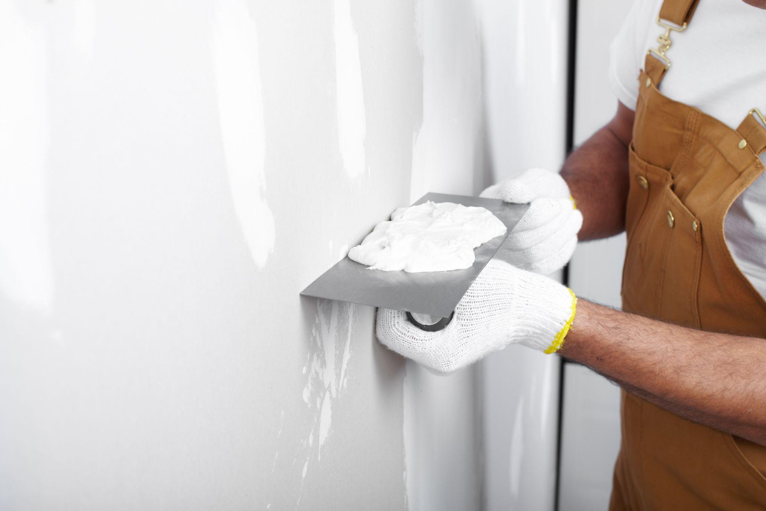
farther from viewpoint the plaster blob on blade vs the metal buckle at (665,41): The metal buckle
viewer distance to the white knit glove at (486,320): 71.2 centimetres
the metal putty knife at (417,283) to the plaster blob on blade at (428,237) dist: 6.9 centimetres
